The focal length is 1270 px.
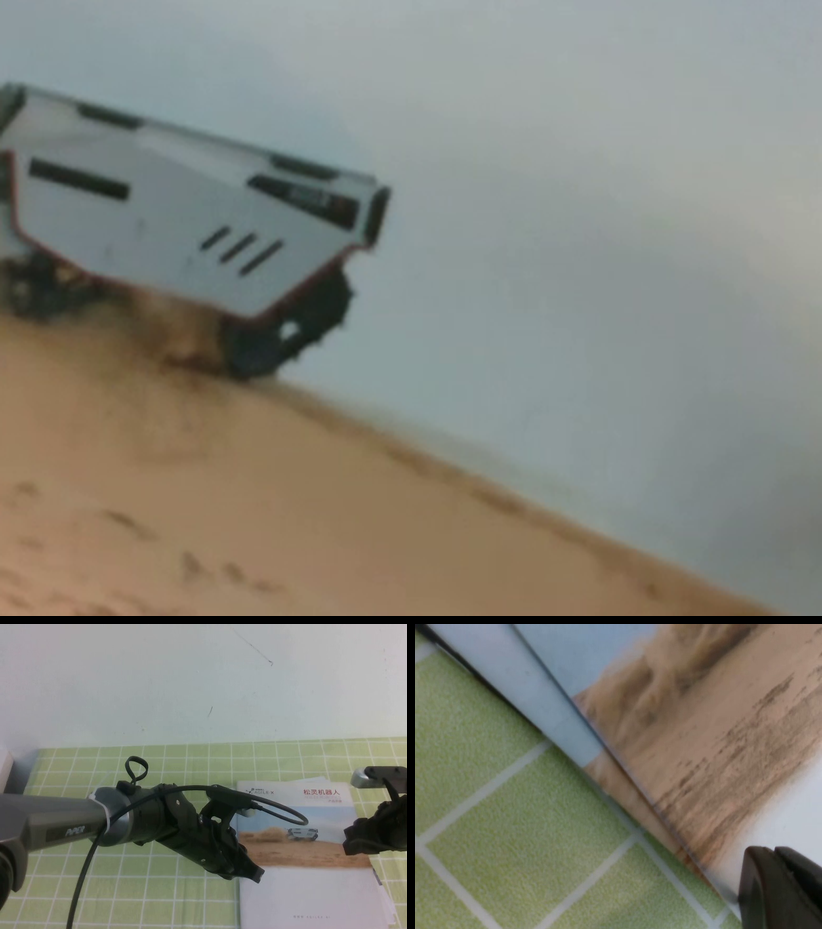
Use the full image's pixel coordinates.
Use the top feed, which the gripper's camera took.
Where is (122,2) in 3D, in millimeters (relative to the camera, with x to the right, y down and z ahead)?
(-34, -35, 151)

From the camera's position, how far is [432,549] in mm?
140

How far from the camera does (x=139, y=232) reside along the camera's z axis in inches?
5.86

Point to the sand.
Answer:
[194,573]

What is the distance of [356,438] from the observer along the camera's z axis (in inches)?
5.60

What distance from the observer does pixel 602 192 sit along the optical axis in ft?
0.454

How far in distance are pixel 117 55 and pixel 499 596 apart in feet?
0.250

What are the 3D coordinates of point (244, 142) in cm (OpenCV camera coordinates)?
(-1.9, -1.9, 14.7)

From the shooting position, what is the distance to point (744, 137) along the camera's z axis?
136mm

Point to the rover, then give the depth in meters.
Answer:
(160, 224), 0.148 meters

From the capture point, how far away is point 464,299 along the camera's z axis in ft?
0.461

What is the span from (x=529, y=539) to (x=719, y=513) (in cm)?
2.0

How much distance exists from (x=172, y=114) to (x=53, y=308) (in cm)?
2.7

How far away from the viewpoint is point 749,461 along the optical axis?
0.438 ft

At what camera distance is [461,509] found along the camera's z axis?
0.457 ft

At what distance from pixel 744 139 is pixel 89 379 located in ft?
0.255
